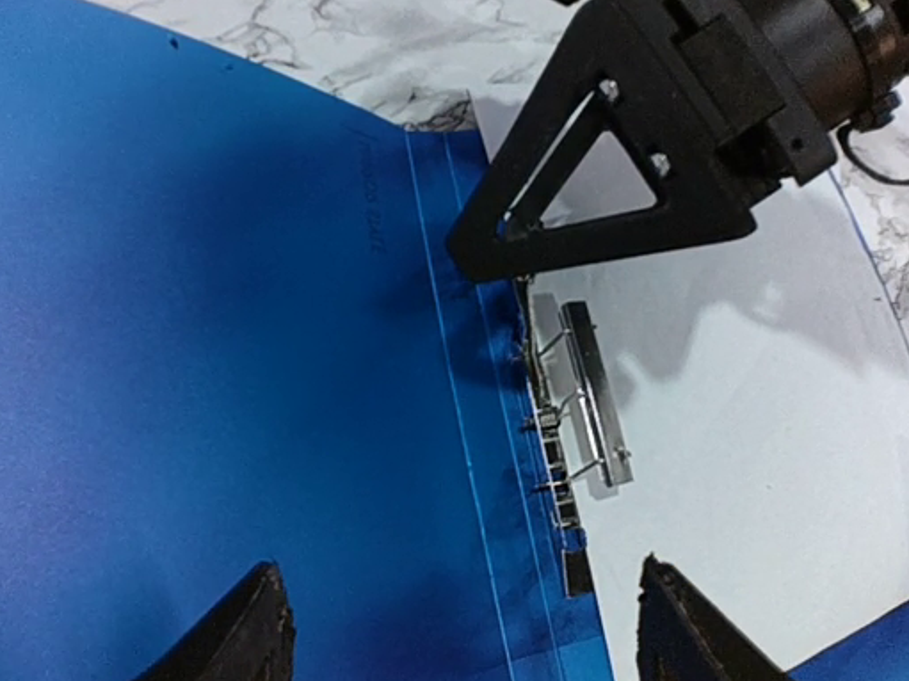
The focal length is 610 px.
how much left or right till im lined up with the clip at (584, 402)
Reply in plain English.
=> Measured sideways from the fingers, the position of the clip at (584, 402) is 1.6 inches right.
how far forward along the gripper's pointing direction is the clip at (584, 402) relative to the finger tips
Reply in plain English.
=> The remaining forward travel before the fingers are even with the clip at (584, 402) is 4.3 inches.
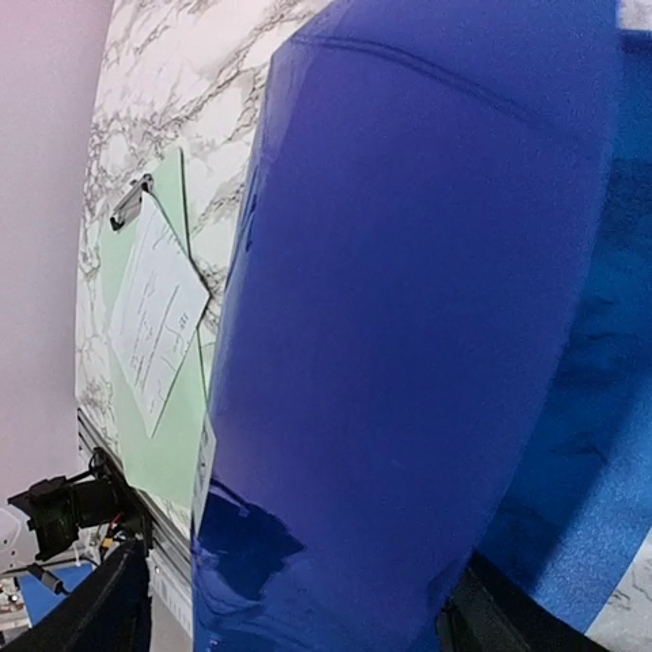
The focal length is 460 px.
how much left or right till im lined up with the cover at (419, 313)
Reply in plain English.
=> Measured sideways from the fingers, the position of the cover at (419, 313) is 2.2 inches right.
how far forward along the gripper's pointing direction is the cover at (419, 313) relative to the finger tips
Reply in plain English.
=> The remaining forward travel before the fingers are even with the cover at (419, 313) is 4.6 inches.
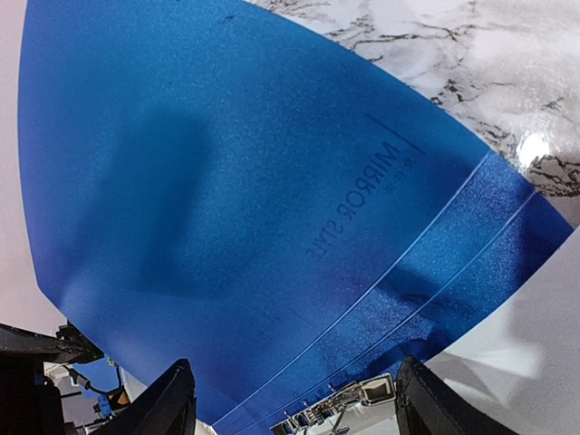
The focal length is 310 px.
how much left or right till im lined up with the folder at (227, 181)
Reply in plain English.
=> Measured sideways from the fingers, the position of the folder at (227, 181) is 1.0 inches left.
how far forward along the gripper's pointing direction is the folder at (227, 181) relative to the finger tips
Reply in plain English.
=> The remaining forward travel before the fingers are even with the folder at (227, 181) is 1.8 inches.
